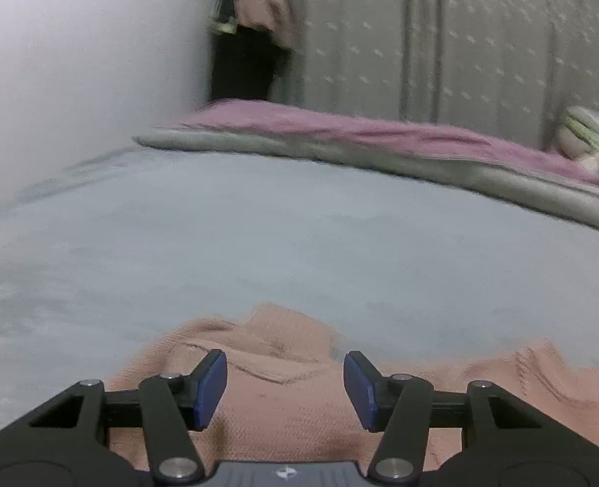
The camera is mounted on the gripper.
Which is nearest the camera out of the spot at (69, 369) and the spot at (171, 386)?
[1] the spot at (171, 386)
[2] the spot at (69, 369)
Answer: [1]
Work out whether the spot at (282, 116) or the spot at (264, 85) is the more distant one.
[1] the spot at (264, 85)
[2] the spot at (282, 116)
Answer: [1]
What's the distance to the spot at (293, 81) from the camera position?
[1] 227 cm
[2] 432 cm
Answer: [1]
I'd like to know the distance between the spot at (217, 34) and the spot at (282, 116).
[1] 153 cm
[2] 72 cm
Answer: [1]
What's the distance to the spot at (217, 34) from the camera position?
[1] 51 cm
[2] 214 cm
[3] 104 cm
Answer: [2]
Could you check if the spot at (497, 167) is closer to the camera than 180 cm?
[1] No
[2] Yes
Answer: [2]
